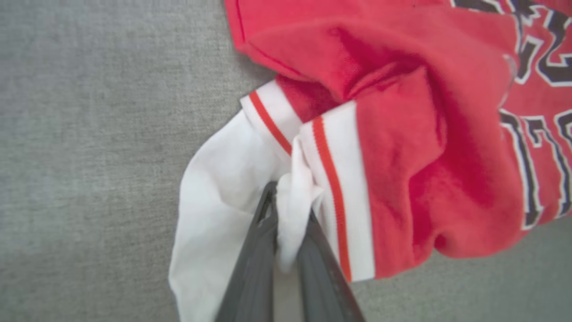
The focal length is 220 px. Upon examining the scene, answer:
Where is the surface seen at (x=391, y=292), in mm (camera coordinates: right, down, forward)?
(50, 65, 102)

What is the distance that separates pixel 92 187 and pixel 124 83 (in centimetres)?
4.2

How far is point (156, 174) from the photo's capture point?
86 mm

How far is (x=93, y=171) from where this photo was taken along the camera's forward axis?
8.2 centimetres

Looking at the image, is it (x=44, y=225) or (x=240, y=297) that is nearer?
(x=240, y=297)

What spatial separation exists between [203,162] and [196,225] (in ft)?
0.081

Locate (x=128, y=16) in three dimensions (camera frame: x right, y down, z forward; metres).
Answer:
(-0.067, -0.059, 0.091)

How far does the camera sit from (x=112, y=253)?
0.267 feet

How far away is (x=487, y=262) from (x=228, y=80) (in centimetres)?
15.9

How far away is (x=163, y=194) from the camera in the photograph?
86mm

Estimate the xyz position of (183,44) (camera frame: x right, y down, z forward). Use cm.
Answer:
(-4.4, -4.7, 9.3)

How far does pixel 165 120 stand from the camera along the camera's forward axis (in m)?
0.088

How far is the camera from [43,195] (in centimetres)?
7.8

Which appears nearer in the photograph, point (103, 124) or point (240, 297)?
point (240, 297)

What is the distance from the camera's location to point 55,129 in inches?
3.18

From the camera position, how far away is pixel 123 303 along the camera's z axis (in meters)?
0.081

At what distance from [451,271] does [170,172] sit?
5.50 inches

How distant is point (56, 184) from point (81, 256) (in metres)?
0.029

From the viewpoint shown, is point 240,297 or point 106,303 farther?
point 106,303

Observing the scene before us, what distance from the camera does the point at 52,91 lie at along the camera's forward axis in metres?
0.082

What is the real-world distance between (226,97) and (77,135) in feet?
0.193
